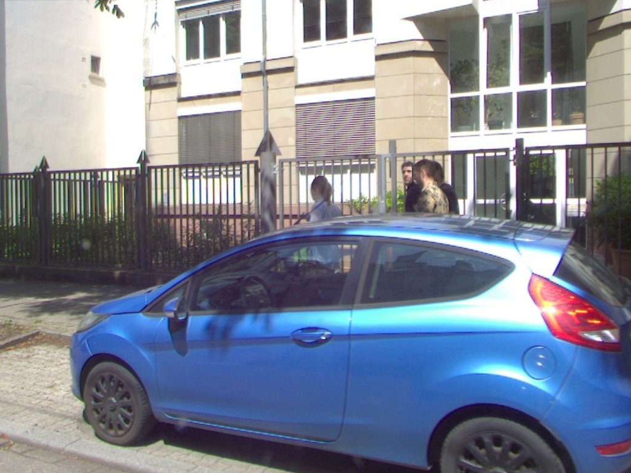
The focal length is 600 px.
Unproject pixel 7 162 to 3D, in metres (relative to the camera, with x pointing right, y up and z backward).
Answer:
(-11.35, 2.62, -21.23)

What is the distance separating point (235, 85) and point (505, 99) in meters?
7.00

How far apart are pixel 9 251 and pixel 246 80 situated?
737 centimetres

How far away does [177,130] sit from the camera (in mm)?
16895

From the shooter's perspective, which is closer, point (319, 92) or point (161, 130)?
point (319, 92)

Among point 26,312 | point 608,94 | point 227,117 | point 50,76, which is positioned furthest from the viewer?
point 50,76

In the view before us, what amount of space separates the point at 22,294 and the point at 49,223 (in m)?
2.10

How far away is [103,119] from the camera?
83.9 ft

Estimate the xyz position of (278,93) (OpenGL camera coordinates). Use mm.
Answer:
(-965, 3576, -15459)

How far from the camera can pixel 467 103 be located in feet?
50.4

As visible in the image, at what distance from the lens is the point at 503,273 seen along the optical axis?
10.2ft

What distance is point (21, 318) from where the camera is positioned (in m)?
7.49

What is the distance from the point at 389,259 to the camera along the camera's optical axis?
131 inches

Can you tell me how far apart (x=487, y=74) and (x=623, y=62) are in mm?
2805

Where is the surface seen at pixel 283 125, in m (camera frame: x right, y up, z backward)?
(-0.86, 2.76, -15.45)

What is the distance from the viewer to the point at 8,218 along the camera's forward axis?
11668 millimetres

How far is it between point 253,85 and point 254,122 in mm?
941

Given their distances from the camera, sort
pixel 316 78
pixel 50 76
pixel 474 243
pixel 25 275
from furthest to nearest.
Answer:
pixel 50 76 → pixel 316 78 → pixel 25 275 → pixel 474 243

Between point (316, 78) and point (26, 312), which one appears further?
point (316, 78)

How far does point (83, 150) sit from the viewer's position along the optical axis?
80.6 feet

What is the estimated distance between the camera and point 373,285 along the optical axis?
10.7 ft

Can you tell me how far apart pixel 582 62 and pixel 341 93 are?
6.25 m

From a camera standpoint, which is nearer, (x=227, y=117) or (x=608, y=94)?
(x=608, y=94)
